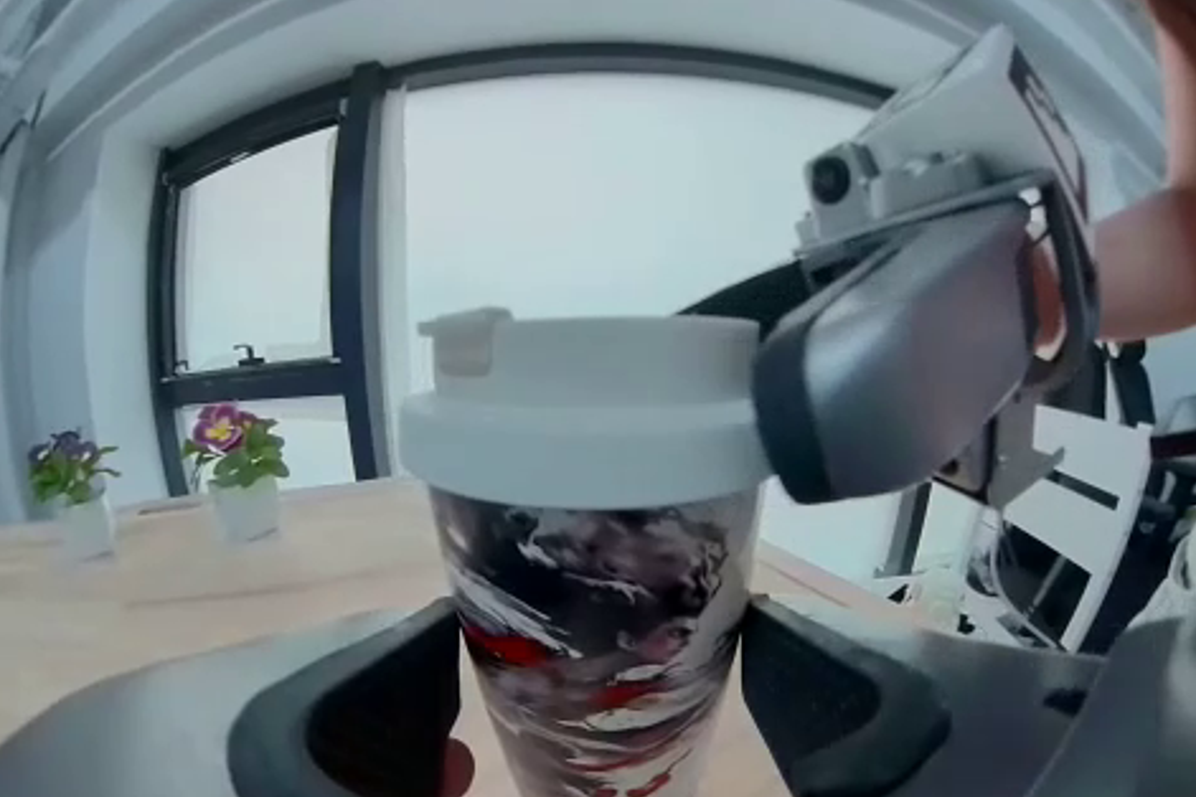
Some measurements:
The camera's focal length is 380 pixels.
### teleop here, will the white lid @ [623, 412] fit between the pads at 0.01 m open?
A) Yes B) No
B) No

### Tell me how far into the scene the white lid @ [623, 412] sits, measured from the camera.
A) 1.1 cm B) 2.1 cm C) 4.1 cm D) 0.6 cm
C) 4.1 cm

